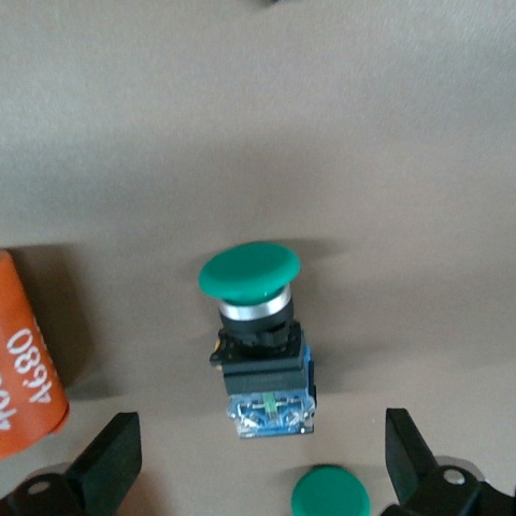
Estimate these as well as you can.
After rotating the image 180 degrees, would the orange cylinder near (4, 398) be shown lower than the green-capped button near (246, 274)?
No.
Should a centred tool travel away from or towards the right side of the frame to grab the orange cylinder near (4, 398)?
Away from.
